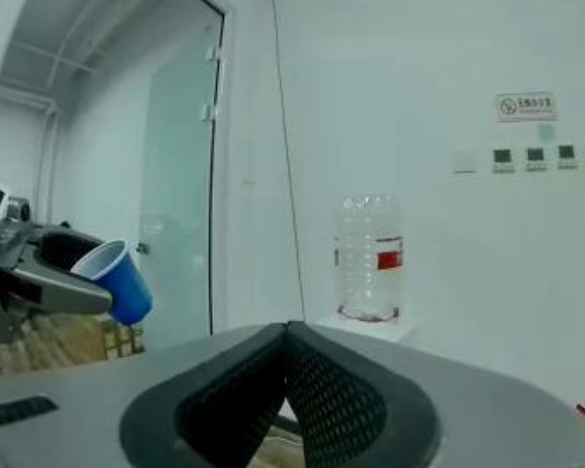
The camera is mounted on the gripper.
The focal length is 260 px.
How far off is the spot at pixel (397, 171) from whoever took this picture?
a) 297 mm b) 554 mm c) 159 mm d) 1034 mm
d
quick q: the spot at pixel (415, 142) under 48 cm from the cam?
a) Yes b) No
b
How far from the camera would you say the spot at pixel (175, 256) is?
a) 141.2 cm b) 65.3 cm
a
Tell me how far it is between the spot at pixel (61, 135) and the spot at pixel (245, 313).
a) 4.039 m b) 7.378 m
a
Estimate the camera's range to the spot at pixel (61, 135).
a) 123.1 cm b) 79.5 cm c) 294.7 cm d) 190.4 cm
c
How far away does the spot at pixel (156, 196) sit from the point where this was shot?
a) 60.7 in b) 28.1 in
a
